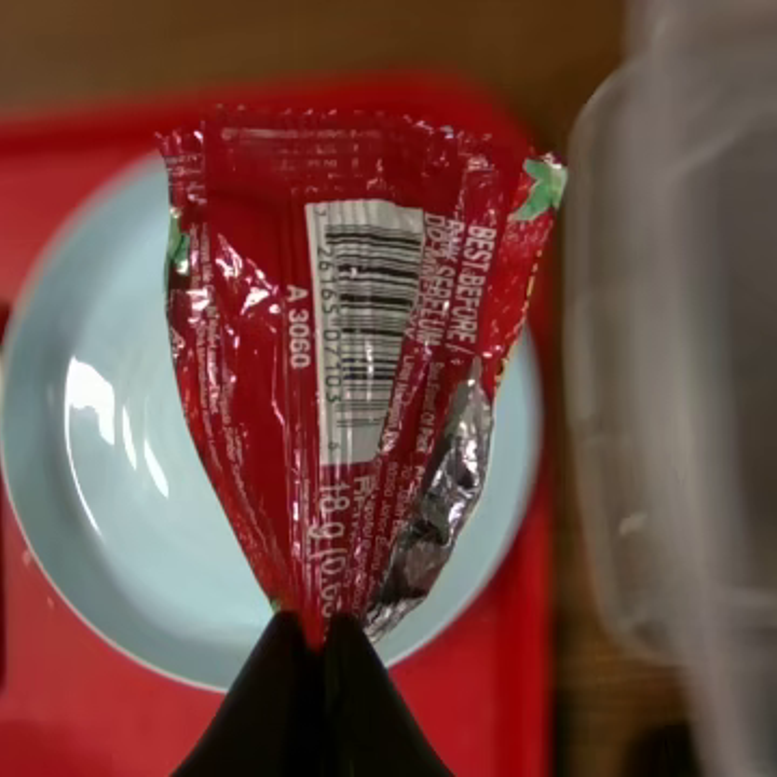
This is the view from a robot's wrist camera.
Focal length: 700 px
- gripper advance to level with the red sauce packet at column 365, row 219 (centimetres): 3.2
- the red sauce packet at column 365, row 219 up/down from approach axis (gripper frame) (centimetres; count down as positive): -5.1
